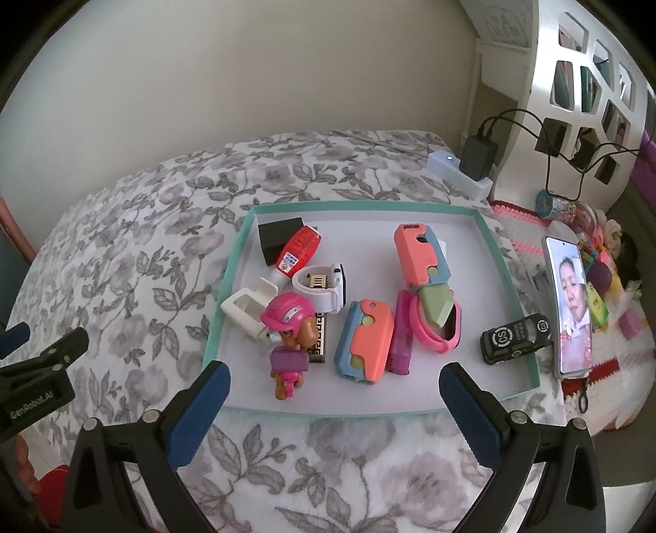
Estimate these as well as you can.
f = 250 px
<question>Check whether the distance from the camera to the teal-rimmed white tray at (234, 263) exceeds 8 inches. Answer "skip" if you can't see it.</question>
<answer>yes</answer>
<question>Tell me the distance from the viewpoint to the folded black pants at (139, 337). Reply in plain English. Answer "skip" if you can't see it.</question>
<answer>skip</answer>
